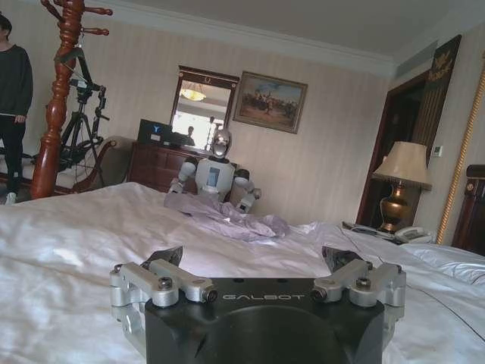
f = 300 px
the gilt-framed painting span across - 0.79 m.
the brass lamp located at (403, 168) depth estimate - 2.22 m.
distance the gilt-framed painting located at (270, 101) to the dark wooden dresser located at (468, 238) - 2.49 m.
